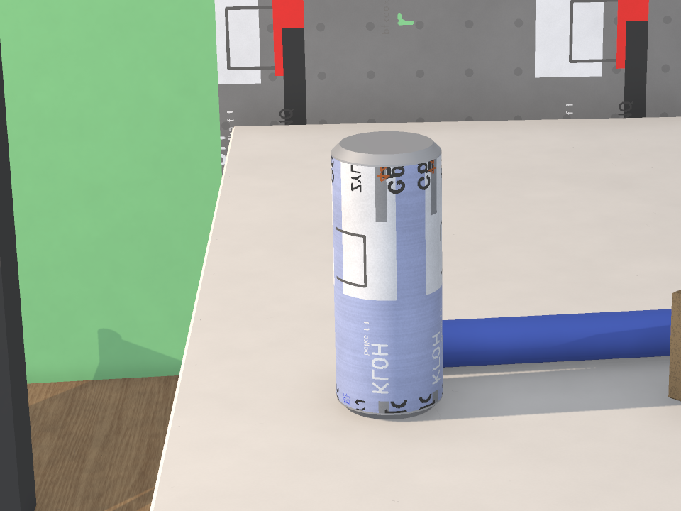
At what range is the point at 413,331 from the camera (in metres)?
0.892

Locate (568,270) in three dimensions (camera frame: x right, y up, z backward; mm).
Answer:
(138, -9, -1121)

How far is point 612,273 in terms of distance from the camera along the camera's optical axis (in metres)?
1.114

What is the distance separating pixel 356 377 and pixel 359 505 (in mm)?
100

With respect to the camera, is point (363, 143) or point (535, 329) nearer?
point (363, 143)

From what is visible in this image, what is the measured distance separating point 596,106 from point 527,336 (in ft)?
1.834

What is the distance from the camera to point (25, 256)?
11.257ft

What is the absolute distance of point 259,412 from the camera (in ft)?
3.017

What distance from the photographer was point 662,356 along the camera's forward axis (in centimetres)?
98.1

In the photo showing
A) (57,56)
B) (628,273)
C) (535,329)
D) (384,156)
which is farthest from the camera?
(57,56)

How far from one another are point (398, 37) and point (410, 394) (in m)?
0.614

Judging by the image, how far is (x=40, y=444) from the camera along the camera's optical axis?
10.599 ft

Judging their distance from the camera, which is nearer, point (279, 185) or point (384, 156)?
point (384, 156)

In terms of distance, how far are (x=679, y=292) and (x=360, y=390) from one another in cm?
16.4

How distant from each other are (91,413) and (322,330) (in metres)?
2.384

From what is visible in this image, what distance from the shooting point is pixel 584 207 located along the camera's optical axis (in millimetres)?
1249

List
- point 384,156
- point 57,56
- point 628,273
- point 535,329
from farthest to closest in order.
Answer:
1. point 57,56
2. point 628,273
3. point 535,329
4. point 384,156

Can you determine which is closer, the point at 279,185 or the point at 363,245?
the point at 363,245

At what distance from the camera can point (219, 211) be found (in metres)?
1.257

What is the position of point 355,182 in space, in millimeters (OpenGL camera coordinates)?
(7, 35, -871)

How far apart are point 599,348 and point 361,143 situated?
0.178 m

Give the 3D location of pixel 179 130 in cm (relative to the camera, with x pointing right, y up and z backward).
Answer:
(-29.4, 22.8, -338.7)

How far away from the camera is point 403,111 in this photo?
1485mm
